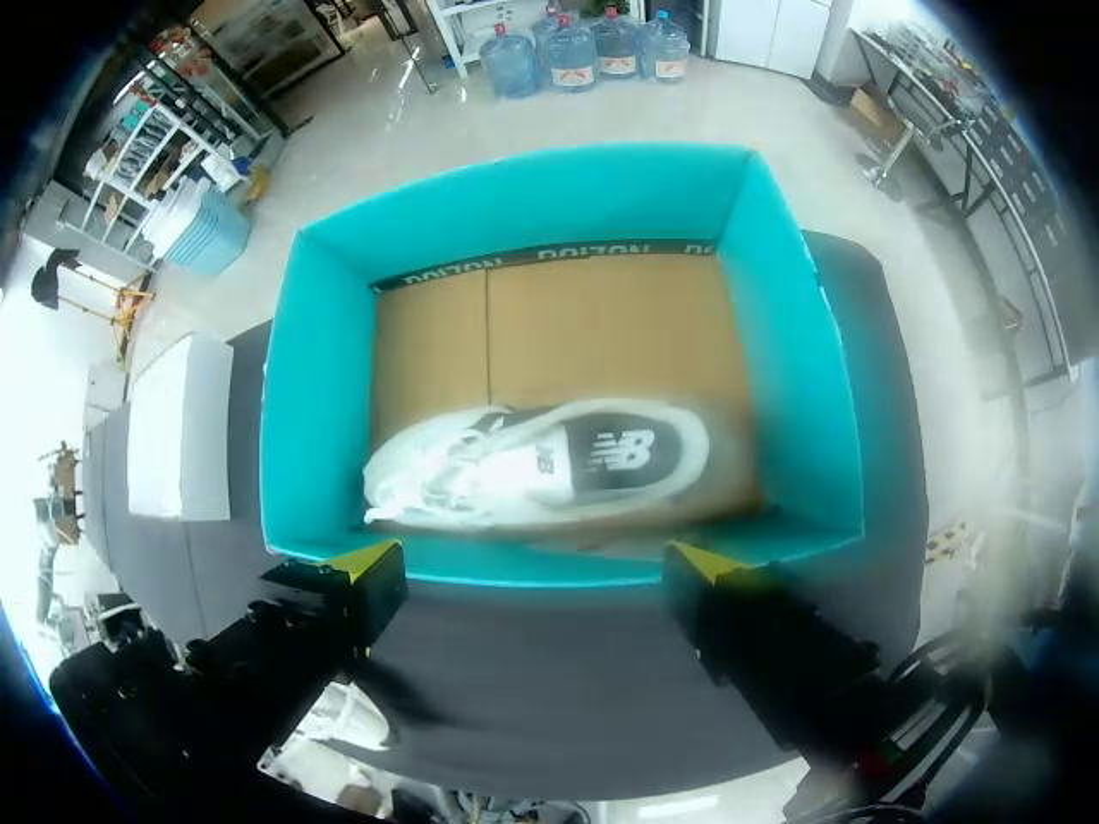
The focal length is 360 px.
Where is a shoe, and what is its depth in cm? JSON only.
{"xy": [486, 467], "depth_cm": 24.4}
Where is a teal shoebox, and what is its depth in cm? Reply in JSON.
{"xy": [673, 196], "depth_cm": 25.4}
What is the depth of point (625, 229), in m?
0.30
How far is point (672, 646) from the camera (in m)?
0.29
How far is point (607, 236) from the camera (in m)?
0.32
